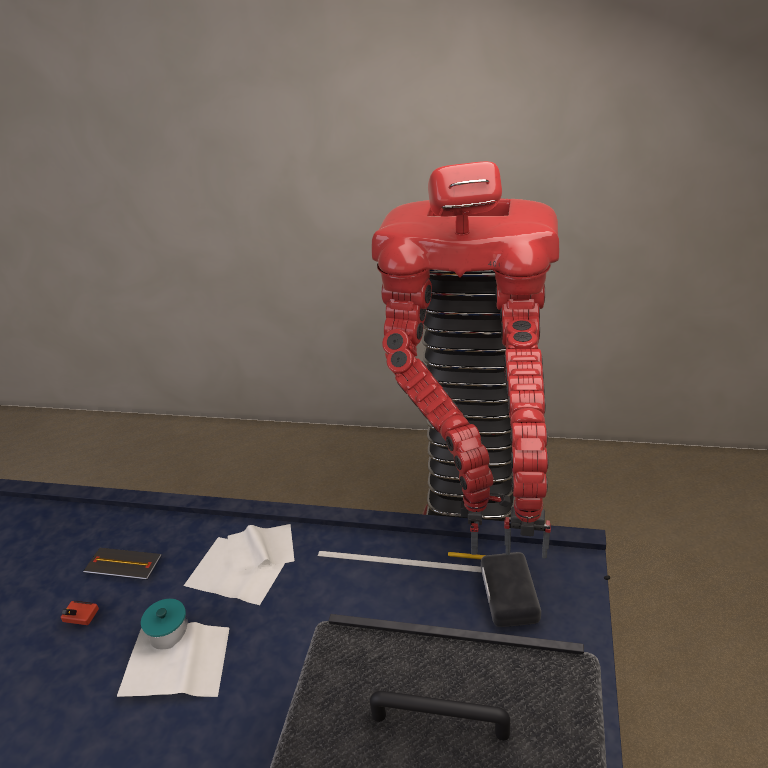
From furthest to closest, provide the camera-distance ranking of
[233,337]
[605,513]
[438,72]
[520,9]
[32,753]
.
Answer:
[233,337] → [605,513] → [438,72] → [520,9] → [32,753]

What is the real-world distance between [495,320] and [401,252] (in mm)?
459

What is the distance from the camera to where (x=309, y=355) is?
11.906 ft

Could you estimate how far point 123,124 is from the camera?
122.06 inches

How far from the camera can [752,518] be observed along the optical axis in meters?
3.044

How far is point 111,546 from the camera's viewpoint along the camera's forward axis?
86.91 inches

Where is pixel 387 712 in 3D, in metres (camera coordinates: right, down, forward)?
(0.007, 0.648, 1.356)

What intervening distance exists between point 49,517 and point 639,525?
7.870ft

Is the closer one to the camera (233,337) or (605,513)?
(605,513)

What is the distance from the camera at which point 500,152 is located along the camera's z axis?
2843 mm

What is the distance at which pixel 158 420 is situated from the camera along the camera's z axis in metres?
4.043

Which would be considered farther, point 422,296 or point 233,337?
point 233,337

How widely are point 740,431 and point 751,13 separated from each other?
1.868 meters

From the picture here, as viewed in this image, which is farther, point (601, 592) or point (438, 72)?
point (438, 72)

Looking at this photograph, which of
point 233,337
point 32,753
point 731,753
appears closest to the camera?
point 32,753

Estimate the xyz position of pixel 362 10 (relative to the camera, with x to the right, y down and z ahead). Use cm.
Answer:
(-8.3, -143.7, 264.3)

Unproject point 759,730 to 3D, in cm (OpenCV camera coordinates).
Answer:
(124.9, 115.2, 228.5)

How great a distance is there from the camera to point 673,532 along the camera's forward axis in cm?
301.6

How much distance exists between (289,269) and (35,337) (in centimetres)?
167.1

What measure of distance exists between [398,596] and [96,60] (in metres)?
2.576

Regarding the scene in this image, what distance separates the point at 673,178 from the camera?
2.766 meters

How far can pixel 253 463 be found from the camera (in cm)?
364.5

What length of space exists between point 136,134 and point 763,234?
9.007 feet
